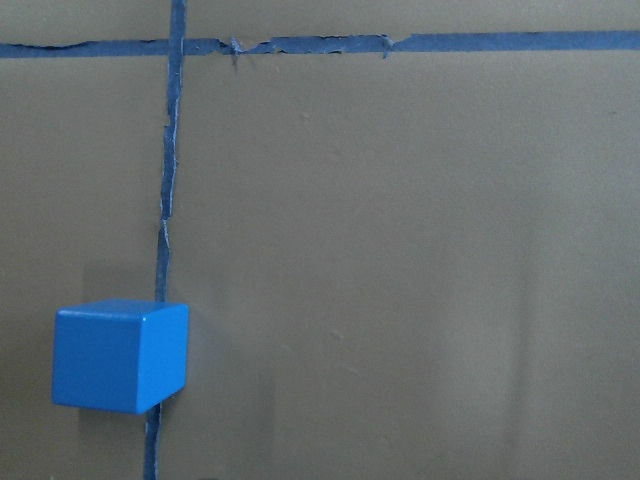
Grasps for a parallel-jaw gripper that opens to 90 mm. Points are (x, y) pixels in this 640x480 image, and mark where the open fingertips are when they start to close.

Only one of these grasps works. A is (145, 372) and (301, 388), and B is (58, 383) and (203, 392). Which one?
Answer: B

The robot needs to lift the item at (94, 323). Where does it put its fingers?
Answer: [[107, 421], [122, 270]]

